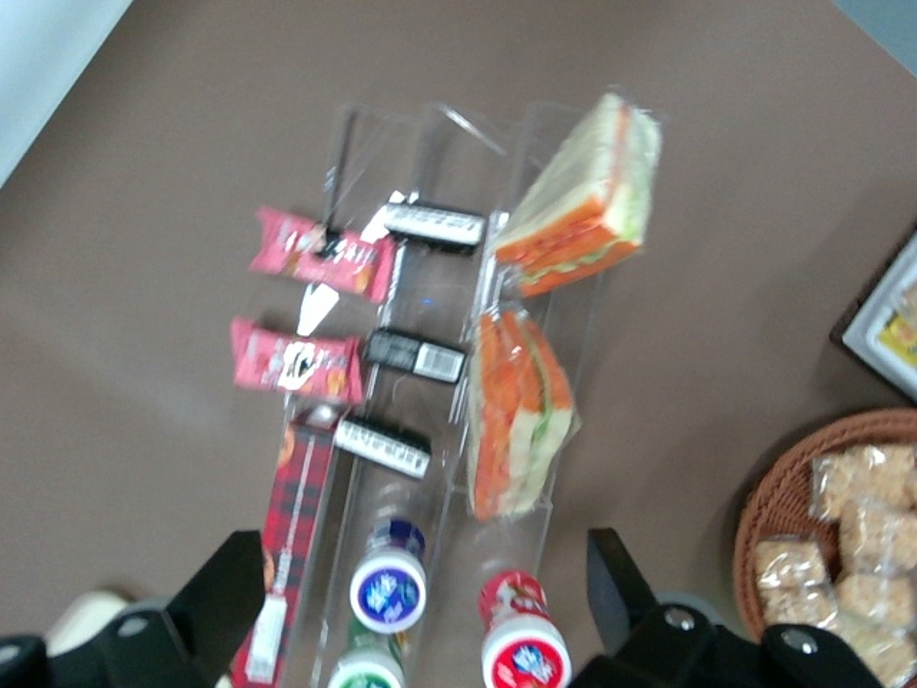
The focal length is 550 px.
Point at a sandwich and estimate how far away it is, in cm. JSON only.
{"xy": [581, 194], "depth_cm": 29.8}
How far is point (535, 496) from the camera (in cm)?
38.7
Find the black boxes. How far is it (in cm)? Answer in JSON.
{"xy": [414, 360], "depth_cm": 41.1}
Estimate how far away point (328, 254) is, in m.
0.479
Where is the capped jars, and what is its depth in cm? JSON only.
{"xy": [389, 586], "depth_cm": 39.6}
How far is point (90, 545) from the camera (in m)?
0.561
